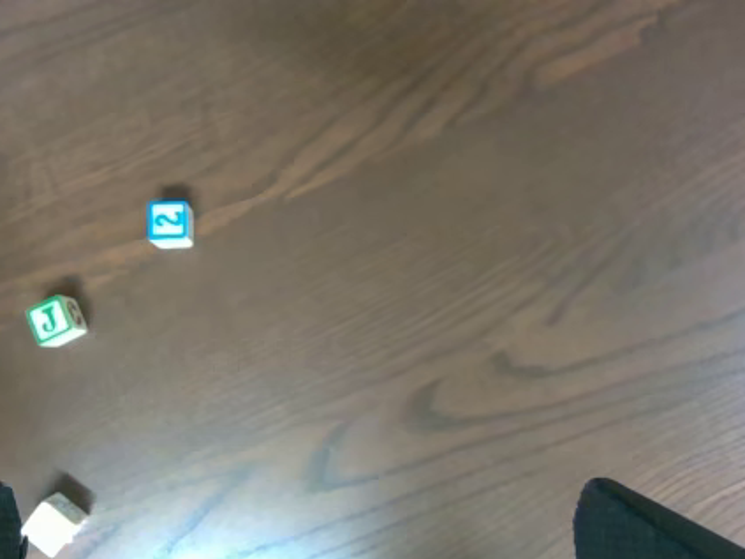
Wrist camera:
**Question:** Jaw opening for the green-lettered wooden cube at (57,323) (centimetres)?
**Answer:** 3.7 centimetres

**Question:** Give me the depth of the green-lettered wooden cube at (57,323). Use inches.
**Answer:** 16.9 inches

